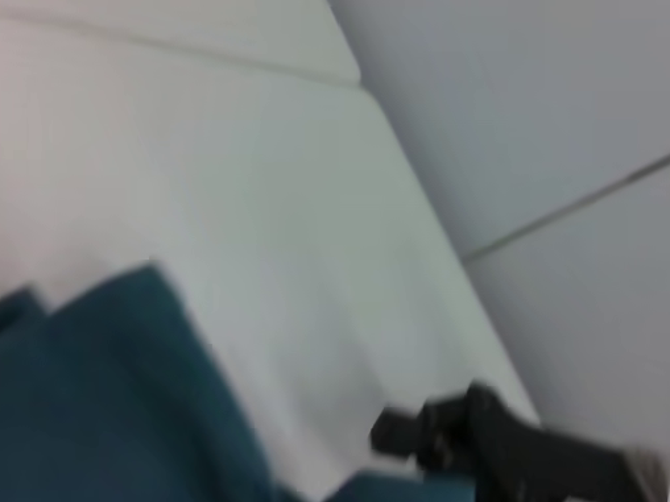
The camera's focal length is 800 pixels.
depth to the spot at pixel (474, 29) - 766 mm
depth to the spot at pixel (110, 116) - 450 mm
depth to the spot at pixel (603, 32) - 711 mm
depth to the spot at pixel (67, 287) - 370 mm
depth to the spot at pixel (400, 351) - 593 mm
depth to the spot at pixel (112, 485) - 329 mm
